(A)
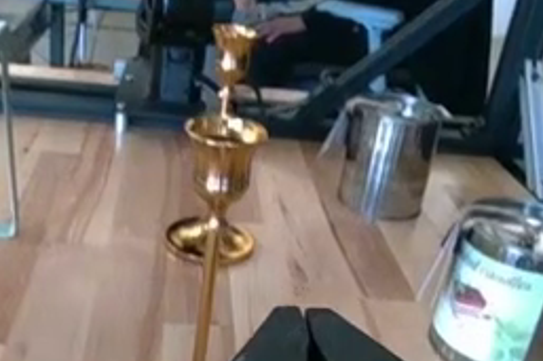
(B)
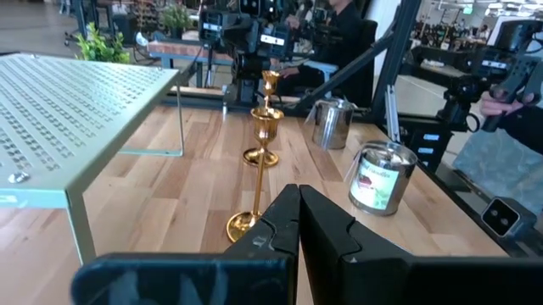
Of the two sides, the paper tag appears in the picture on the right.
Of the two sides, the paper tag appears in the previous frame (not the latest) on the right.
